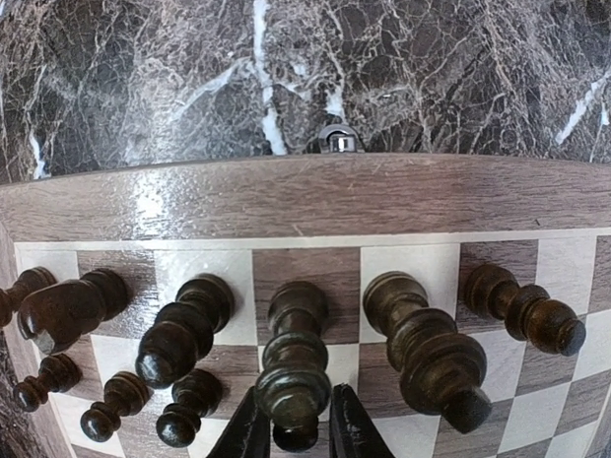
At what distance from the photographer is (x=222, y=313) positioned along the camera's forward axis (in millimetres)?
87

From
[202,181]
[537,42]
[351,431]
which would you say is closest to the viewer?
[351,431]

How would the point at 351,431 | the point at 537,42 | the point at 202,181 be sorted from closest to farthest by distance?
the point at 351,431, the point at 202,181, the point at 537,42

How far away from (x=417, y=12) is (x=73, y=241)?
6.18 inches

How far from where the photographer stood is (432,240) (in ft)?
0.31

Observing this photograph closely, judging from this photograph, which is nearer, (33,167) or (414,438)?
(414,438)

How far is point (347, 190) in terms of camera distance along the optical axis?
92 millimetres

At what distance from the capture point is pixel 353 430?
6.8 centimetres

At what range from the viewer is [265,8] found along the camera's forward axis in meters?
0.12

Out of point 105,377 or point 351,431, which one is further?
point 105,377

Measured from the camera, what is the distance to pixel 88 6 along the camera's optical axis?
11.5 centimetres

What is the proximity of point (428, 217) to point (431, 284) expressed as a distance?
0.066 ft

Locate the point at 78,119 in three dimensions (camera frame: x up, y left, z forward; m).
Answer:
(0.048, 0.099, 0.120)

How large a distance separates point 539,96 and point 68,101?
21.1 centimetres

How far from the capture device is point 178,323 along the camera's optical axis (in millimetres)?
65

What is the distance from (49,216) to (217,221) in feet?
0.21

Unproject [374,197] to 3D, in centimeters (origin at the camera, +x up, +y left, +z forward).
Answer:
(0.9, -1.9, 9.2)

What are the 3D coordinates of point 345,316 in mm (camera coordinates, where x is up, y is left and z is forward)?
(-26, -12, 96)

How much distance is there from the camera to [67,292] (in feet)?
0.24

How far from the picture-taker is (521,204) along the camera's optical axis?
92 millimetres

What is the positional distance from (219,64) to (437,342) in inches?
4.72

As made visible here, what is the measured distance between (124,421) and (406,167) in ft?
0.44

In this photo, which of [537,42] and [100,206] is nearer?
[100,206]
